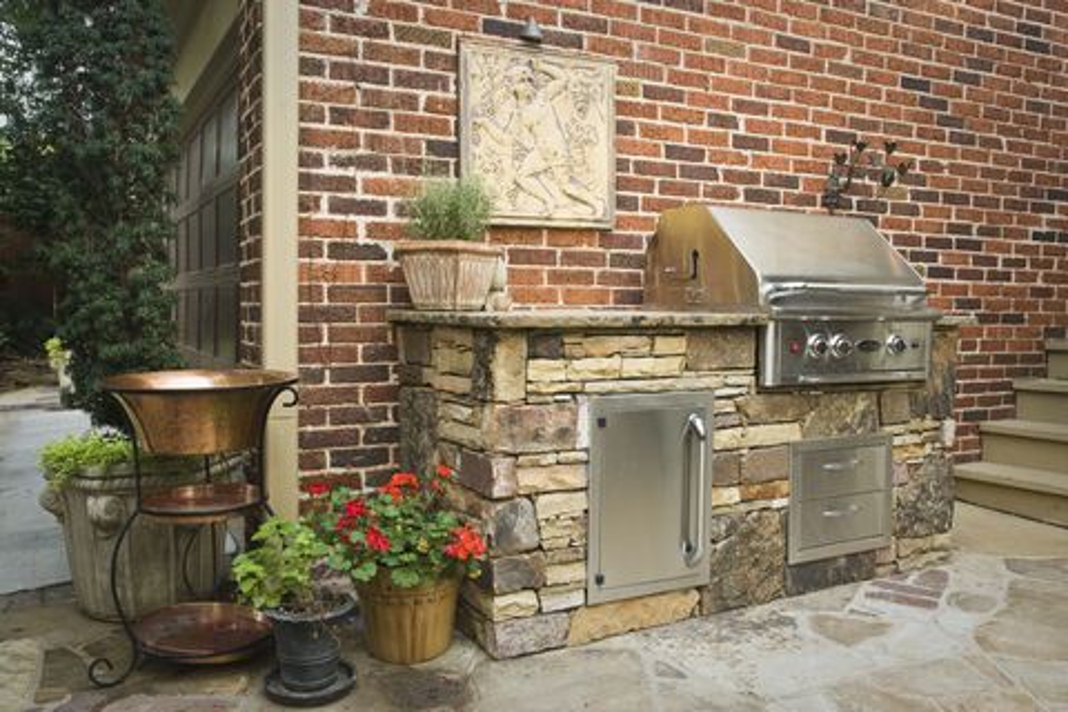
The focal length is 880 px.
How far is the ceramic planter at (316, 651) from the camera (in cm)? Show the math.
Endpoints: (309, 612), (309, 706)
Physical size ≈ 24.4 cm
Apparent size = 706 - 612 = 94 px
Depth = focal length * physical size / apparent size = 880 * 24.4 / 94 = 228.4 cm
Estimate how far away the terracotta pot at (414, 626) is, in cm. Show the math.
Endpoints: (355, 587), (460, 587)
Physical size ≈ 29.7 cm
Apparent size = 460 - 355 = 105 px
Depth = focal length * physical size / apparent size = 880 * 29.7 / 105 = 248.9 cm
